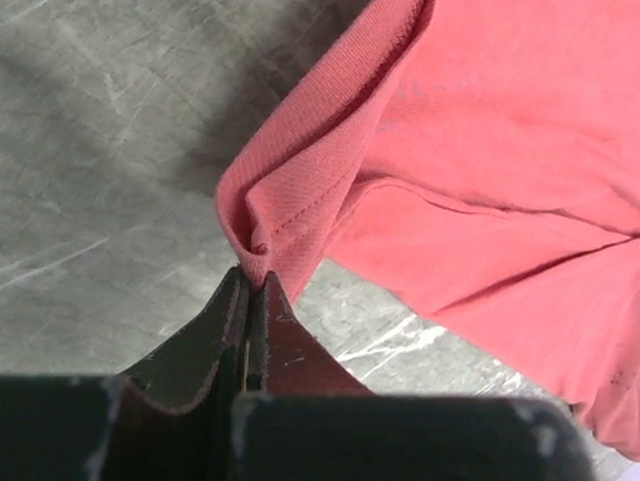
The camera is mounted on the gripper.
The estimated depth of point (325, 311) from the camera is 9.9 inches.
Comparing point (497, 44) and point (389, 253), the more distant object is point (389, 253).
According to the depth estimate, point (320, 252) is 7.6 inches from the camera.
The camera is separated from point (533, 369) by 15.9 inches.
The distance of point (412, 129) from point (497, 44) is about 1.8 inches.
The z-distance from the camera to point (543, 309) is 14.3 inches.
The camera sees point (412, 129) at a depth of 8.4 inches.
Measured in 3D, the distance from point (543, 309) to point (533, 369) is 2.4 inches.
